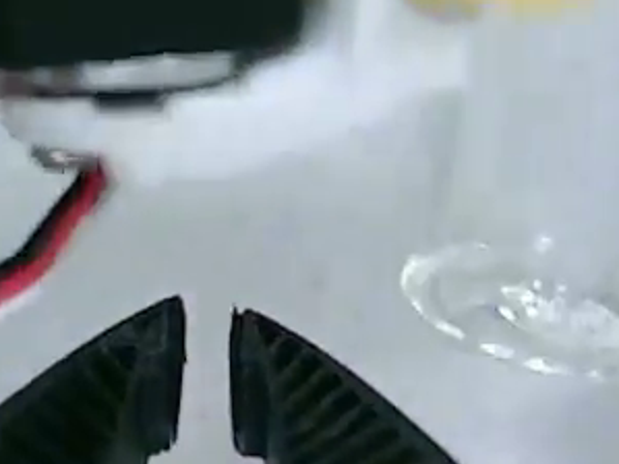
From the camera's point of view, is the spot at pixel <326, 46> or the spot at pixel <435, 262> farther away?
Answer:
The spot at pixel <435, 262>.
Calculate the distance from the spot at pixel <545, 336> to the spot at pixel <435, 262>. Give it in m.
Answer:
About 0.048 m.
Do you think the spot at pixel <408, 46> or the spot at pixel <545, 336> is closer to the camera?
Answer:
The spot at pixel <408, 46>.
camera to the spot at pixel <437, 40> distance pls
Give it in m.
Answer:
About 0.077 m.
Please determine whether the spot at pixel <284, 21> is closer to the camera than the spot at pixel <5, 359>. Yes or no?
Answer:
Yes.
Using depth, how far is the spot at pixel <408, 46> from the spot at pixel <326, 46>? Give it in m.
Answer:
About 0.008 m.
What distance is there between the spot at pixel <437, 40> and the spot at pixel <284, 21>? Give it in m.
Answer:
About 0.015 m.
